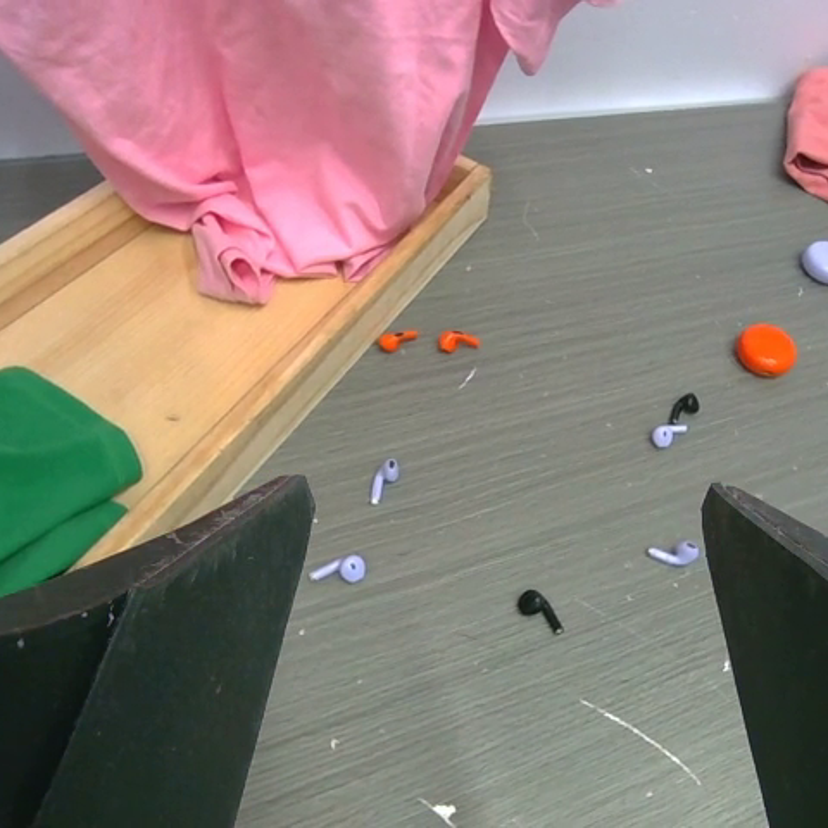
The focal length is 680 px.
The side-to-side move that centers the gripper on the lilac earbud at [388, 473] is 83 millimetres to the left.
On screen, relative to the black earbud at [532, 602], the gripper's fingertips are higher.
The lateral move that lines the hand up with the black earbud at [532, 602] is 13 millimetres to the right.
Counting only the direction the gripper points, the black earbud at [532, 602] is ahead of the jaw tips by 96 millimetres.
